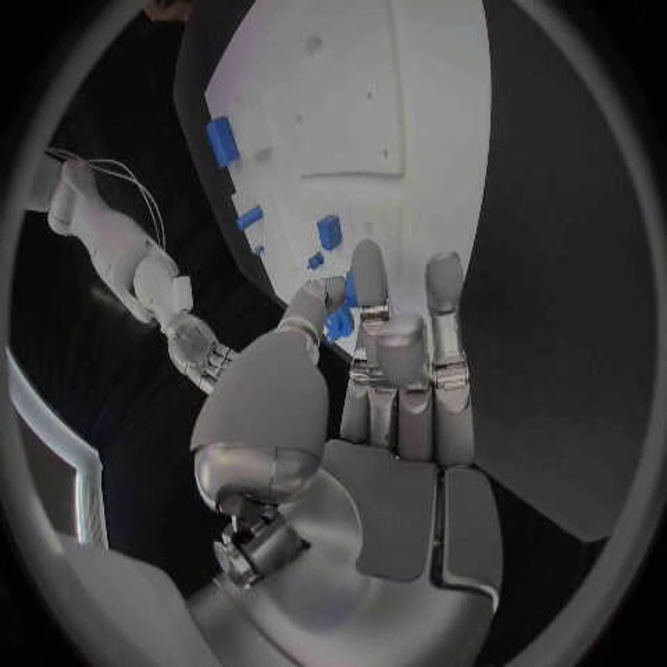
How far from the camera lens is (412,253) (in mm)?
128

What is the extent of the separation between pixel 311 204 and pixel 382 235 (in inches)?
3.24

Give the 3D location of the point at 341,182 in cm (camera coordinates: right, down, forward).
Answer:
(0.4, -9.6, 13.3)

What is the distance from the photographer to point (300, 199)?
0.18m

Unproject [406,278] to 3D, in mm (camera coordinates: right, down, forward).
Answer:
(56, -35, 143)

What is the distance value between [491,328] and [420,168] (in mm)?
105

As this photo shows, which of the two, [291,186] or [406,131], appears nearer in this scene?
[406,131]

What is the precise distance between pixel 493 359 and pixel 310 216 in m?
0.20

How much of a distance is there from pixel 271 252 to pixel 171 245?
90.4 centimetres

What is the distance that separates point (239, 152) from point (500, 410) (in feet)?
1.34

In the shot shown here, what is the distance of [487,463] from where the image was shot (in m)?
0.20

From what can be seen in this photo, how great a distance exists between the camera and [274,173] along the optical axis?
18.1 cm

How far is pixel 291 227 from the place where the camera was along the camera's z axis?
0.728 ft

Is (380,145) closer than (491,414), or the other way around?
(380,145)

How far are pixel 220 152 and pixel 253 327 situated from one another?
35.88 inches

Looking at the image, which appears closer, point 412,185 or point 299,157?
point 412,185

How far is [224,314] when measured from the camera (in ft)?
3.58

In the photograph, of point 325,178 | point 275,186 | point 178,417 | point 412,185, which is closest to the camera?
point 412,185

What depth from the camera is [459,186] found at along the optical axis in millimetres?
81

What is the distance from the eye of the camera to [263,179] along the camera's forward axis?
0.667ft

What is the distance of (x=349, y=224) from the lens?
147 millimetres

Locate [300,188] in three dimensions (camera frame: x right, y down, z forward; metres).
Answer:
(-0.035, -0.116, 0.166)

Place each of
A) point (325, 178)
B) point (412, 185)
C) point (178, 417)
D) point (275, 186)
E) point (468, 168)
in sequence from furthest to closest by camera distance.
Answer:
point (178, 417)
point (275, 186)
point (325, 178)
point (412, 185)
point (468, 168)
